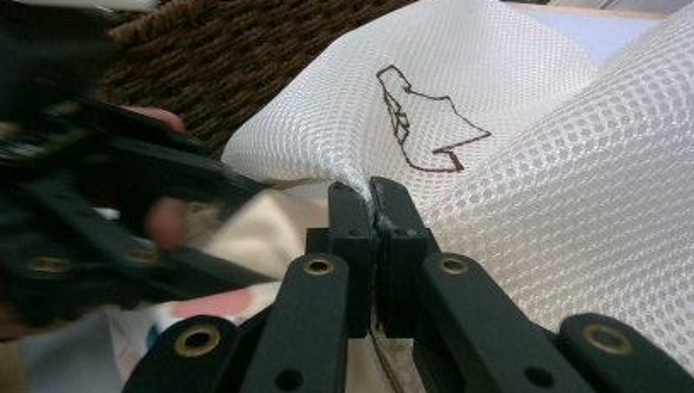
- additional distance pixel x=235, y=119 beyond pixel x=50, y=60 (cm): 15.6
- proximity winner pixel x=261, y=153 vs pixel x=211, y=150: pixel x=261, y=153
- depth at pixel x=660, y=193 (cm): 12.6
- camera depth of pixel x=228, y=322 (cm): 6.0
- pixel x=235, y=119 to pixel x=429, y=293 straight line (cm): 22.0
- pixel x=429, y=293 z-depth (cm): 7.1
